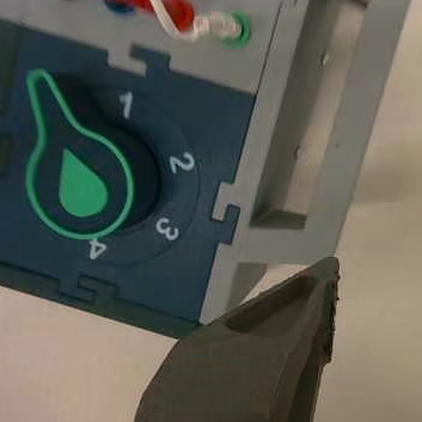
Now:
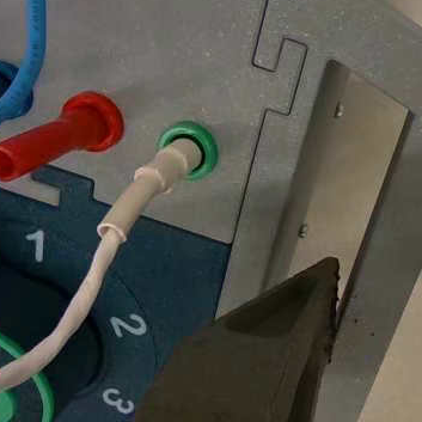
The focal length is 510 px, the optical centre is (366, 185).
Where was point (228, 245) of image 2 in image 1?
[254, 96]
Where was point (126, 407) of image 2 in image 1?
[172, 233]
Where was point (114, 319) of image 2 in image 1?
[171, 158]
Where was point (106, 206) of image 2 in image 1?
[176, 74]
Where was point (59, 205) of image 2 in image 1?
[145, 75]
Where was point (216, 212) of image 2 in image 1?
[248, 70]
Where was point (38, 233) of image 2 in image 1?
[128, 95]
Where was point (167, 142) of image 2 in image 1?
[221, 23]
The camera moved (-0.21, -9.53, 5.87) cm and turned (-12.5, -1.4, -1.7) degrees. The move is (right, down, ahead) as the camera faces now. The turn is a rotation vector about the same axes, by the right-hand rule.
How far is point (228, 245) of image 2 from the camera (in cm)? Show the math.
In image 1: (254, 96)
Lens distortion: small
Corrected for the turn = (254, 96) rotated by (12.5, 1.4, 1.7) degrees = (265, -28)
Disparity in y = -28 - 245 = -273 px
Pixels from centre = -28 - 185 = -213 px
Depth = (focal length * move down - pixels from centre * move ahead) / disparity = (510 * (-9.53) - (-213) * 5.87) / (-273) = (-4860.3 - (-1250.31)) / (-273) = -3609.99 / (-273) = 13.2 cm
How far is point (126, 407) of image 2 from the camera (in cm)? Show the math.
In image 1: (172, 233)
Lens distortion: small
Corrected for the turn = (172, 233) rotated by (12.5, 1.4, 1.7) degrees = (186, 116)
Disparity in y = 116 - 407 = -291 px
Pixels from centre = 116 - 185 = -69 px
Depth = (focal length * move down - pixels from centre * move ahead) / disparity = (510 * (-9.53) - (-69) * 5.87) / (-291) = (-4860.3 - (-405.03)) / (-291) = -4455.27 / (-291) = 15.3 cm
